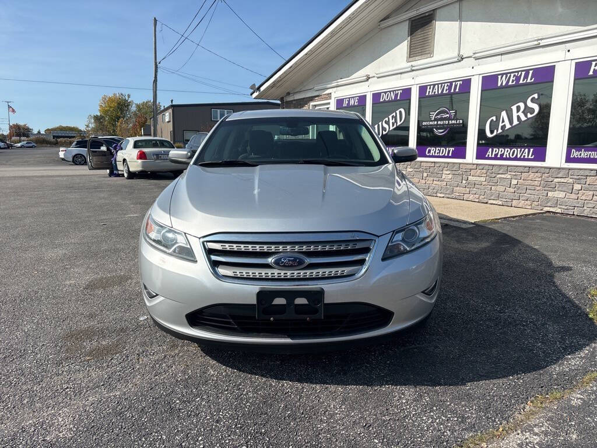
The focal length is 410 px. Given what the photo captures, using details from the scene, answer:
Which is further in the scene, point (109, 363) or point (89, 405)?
point (109, 363)

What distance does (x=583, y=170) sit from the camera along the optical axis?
6977 millimetres

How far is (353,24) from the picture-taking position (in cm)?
1048

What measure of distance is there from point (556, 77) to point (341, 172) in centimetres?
624

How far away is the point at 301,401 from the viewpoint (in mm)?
2170

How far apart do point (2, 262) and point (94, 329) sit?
2.51 meters

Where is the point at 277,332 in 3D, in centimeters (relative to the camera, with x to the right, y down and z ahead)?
(-11, 58, 218)

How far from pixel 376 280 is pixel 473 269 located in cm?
256

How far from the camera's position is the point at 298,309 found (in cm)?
211

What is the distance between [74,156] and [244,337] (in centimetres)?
2877

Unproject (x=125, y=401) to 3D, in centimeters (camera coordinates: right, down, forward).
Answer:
(-91, 93, 215)

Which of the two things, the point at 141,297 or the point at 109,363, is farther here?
the point at 141,297

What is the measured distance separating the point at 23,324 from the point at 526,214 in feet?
24.4

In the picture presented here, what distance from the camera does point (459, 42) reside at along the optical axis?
343 inches

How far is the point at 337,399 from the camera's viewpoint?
2.18m

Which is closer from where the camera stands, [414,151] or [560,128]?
[414,151]

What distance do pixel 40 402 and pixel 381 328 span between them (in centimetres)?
184

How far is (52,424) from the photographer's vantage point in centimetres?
198

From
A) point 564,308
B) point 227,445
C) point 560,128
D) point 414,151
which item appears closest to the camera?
point 227,445

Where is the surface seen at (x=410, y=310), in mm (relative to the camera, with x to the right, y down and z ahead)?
(627, 483, 2301)

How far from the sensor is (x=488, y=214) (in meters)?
7.24

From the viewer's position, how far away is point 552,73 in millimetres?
7207

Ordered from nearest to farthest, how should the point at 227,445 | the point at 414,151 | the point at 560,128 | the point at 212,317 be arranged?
1. the point at 227,445
2. the point at 212,317
3. the point at 414,151
4. the point at 560,128
